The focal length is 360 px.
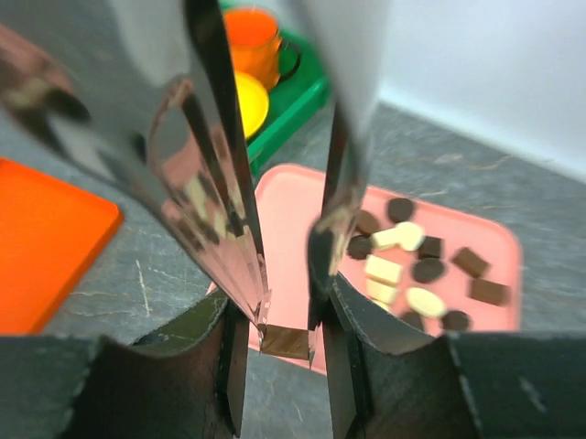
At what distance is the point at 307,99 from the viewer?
17.22 inches

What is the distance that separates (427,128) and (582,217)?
0.716 feet

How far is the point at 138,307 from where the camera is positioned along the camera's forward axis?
0.374 meters

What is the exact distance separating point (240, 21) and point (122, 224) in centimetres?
30.6

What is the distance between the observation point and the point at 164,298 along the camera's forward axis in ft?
1.242

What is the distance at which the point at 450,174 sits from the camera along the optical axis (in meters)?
0.461

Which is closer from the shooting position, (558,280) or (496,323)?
(496,323)

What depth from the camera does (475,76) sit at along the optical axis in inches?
17.78

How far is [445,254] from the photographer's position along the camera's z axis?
402 mm

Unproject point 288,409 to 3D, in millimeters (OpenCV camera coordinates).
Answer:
(-2, 175, 329)

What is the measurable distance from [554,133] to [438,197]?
0.179m

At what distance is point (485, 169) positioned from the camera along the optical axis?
0.466 m

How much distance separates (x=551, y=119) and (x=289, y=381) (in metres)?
0.446

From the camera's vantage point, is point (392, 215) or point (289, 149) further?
point (289, 149)

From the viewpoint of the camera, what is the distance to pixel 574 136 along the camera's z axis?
0.449m

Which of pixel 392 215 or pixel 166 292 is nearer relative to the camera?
pixel 166 292

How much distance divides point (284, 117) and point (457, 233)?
244 mm

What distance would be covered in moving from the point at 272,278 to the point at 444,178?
0.256 meters

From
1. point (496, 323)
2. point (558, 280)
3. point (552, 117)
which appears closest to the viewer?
point (496, 323)

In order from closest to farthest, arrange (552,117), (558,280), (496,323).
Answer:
1. (496,323)
2. (558,280)
3. (552,117)

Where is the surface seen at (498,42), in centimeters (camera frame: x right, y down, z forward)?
(24.0, -20.6, 40.9)

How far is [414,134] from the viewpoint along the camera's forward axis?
493 millimetres

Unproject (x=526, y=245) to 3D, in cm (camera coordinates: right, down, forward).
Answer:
(27.5, 2.9, 41.3)
